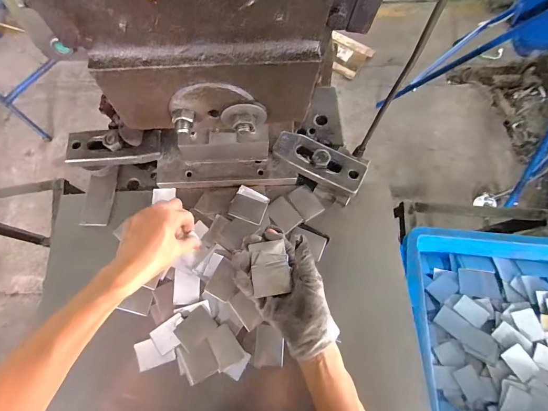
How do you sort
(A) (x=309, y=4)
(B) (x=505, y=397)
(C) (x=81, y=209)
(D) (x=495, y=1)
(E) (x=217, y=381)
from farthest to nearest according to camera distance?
(D) (x=495, y=1) > (B) (x=505, y=397) > (C) (x=81, y=209) > (E) (x=217, y=381) > (A) (x=309, y=4)

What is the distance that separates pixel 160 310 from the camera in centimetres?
40.8

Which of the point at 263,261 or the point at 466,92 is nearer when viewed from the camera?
the point at 263,261

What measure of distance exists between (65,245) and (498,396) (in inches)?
27.45

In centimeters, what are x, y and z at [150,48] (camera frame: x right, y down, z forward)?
(-8.6, -10.9, 21.2)

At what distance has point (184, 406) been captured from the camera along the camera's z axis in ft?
1.286

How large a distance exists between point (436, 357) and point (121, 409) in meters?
0.485

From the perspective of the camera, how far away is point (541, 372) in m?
0.528

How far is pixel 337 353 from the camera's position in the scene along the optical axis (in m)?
0.369

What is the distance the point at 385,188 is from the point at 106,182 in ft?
3.857

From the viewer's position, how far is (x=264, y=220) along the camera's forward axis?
17.80 inches

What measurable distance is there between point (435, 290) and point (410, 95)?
1.144 m

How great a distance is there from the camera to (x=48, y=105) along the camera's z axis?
1462mm

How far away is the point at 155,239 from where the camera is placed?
0.330 metres

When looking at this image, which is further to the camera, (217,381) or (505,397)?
(505,397)

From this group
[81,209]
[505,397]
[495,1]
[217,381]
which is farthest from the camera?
[495,1]

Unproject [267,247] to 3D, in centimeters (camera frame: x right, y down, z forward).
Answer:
(-1.0, 5.5, 41.0)

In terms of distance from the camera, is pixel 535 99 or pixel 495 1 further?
pixel 495 1

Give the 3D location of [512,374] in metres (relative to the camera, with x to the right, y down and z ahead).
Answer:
(0.371, 0.266, 0.527)

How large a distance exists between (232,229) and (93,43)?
0.286 metres

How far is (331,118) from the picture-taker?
52.2 centimetres

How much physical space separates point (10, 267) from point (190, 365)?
1226 millimetres

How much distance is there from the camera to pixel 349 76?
154.9 centimetres
